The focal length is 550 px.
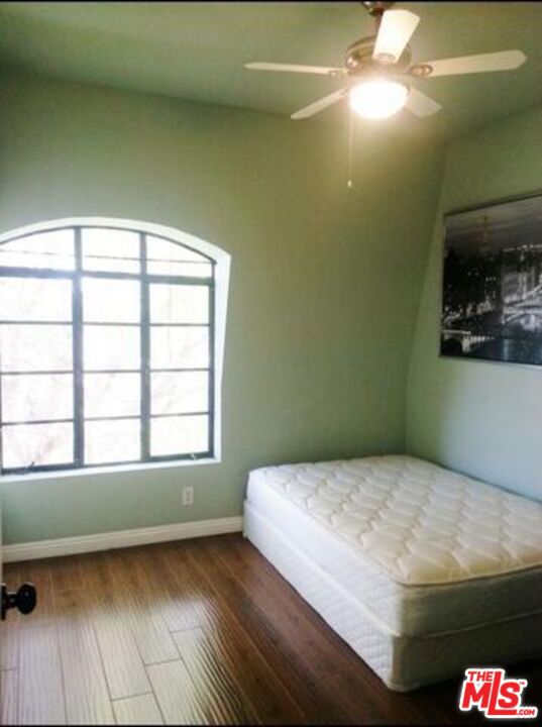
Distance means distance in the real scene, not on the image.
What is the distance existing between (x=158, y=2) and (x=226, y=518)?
10.3ft

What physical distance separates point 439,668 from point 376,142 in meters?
3.01

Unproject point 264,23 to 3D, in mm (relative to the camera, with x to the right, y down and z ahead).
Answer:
(-25, -1395, 2256)

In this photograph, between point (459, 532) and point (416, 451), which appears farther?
point (416, 451)

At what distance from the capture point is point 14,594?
2.50m

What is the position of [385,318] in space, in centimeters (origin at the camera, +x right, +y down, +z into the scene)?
(84, -33, 406)

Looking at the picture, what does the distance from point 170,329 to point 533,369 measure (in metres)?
2.27

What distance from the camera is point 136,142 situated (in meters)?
3.15

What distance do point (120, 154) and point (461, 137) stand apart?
7.27ft

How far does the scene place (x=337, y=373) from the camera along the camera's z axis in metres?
3.98

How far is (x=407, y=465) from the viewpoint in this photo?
12.5ft

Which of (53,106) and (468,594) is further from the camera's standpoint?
(53,106)

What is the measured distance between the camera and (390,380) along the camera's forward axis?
4.19 metres

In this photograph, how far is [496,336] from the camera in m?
3.44

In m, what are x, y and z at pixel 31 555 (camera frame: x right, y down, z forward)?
(-1.43, 1.15, 3.28)

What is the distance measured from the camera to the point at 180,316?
12.1 ft

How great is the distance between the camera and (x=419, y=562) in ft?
7.63

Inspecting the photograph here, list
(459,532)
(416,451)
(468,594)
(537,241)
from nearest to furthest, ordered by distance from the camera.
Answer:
(468,594)
(459,532)
(537,241)
(416,451)

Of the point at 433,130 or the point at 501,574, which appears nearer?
the point at 501,574

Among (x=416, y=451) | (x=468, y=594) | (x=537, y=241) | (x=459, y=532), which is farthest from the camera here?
(x=416, y=451)

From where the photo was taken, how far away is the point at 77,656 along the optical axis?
239 centimetres

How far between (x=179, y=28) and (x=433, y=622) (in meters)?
2.66

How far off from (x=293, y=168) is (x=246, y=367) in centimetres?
132
